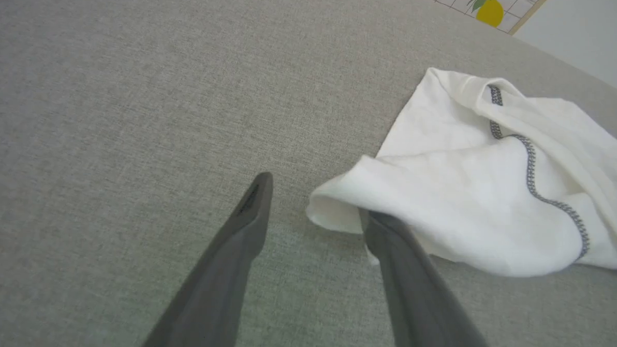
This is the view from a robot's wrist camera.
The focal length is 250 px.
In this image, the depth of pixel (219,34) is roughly 18cm.
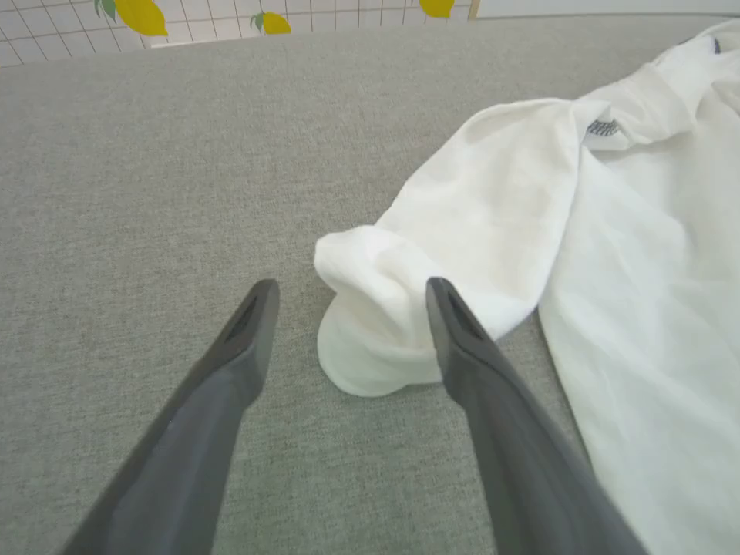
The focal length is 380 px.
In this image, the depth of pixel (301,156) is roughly 22cm.
